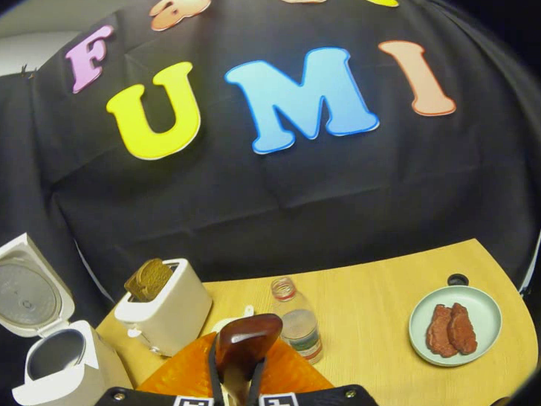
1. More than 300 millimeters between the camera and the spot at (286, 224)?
Yes
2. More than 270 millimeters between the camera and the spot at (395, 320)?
Yes
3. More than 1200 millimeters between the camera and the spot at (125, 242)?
No
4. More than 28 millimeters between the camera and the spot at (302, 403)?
Yes
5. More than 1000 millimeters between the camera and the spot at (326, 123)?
No
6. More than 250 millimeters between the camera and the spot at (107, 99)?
Yes
